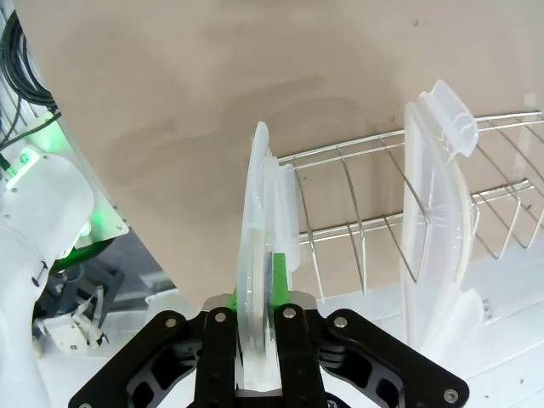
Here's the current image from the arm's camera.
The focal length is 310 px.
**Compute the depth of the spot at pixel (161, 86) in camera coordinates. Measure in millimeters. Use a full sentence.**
From the viewpoint of this photo, the spot at pixel (161, 86) is 215 mm away.

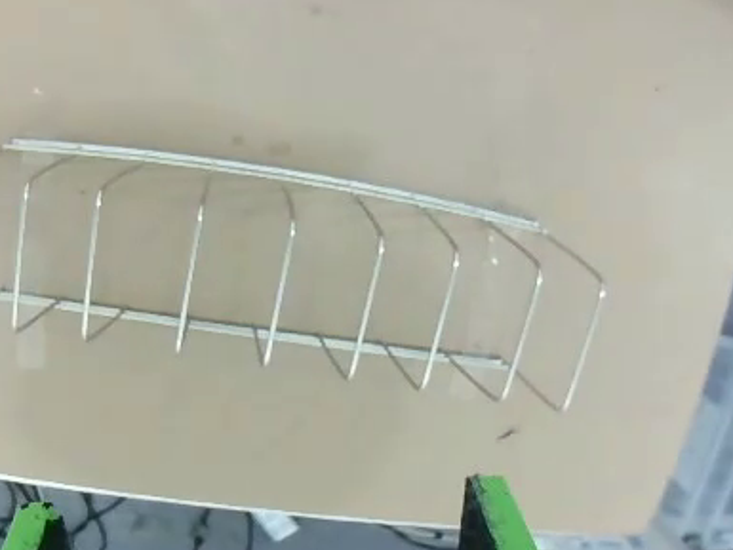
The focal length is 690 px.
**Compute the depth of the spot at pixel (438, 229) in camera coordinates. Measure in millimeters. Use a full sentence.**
From the viewpoint of this photo, the spot at pixel (438, 229) is 392 mm away.

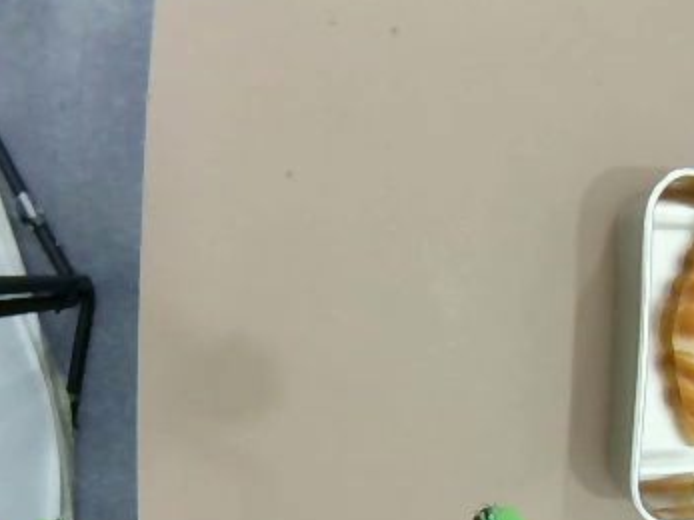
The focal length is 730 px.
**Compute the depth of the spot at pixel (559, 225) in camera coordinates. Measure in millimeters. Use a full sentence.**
From the viewpoint of this photo, the spot at pixel (559, 225) is 390 mm away.

